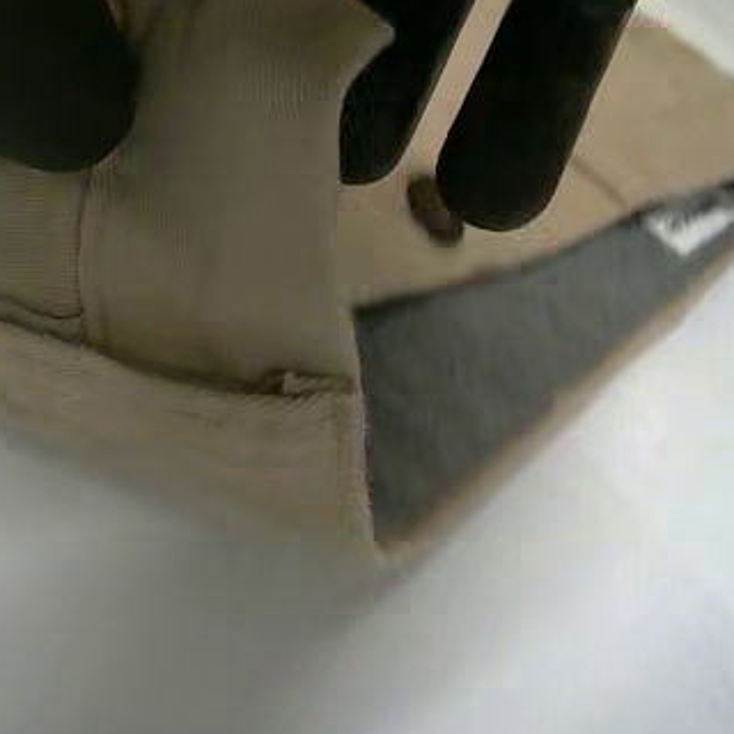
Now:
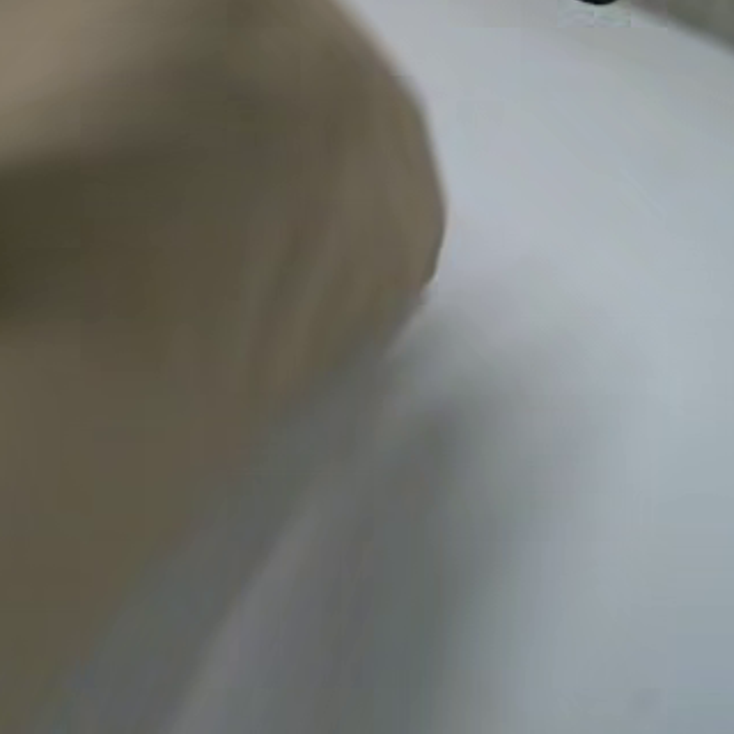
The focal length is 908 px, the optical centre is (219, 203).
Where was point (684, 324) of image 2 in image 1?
out of view
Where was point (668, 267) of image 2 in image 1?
out of view
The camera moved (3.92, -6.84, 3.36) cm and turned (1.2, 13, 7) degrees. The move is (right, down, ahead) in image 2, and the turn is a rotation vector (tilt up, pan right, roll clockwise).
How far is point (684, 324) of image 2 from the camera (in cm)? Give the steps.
In image 1: out of view, so can't triangulate
Depth ≈ 41.4 cm
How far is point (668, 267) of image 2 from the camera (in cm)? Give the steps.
In image 1: out of view, so can't triangulate
Depth ≈ 46.5 cm
